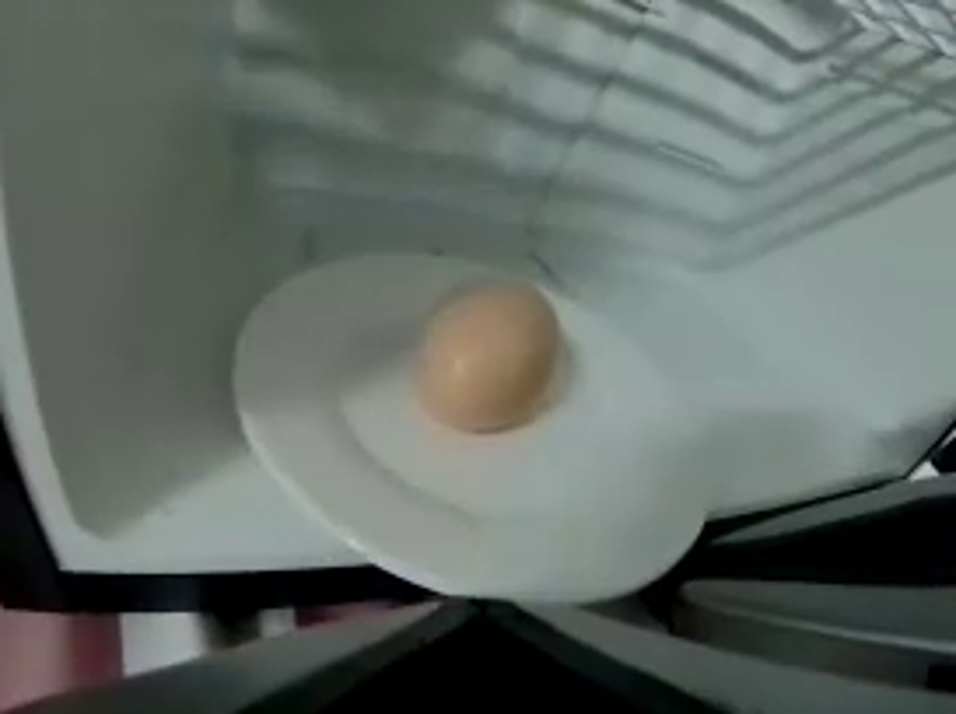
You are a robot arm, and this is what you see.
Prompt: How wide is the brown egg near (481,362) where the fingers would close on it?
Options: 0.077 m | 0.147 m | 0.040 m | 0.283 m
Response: 0.040 m

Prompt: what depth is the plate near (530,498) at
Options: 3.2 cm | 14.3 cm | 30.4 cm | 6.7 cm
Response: 14.3 cm

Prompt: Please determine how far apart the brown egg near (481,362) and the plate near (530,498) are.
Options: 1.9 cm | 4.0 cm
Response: 4.0 cm

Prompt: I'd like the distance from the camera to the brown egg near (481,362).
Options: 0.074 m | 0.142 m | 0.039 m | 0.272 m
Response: 0.142 m

